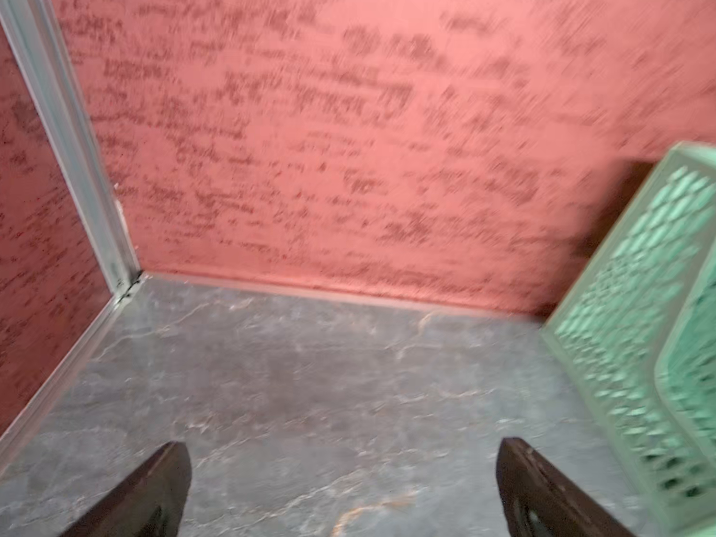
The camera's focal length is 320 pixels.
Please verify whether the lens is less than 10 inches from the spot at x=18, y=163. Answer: No
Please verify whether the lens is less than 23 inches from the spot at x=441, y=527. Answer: Yes
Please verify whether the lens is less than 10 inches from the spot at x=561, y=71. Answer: No
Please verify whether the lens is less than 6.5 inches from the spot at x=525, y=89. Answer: No
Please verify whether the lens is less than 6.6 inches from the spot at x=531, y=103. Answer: No
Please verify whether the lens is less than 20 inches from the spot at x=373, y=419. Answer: Yes
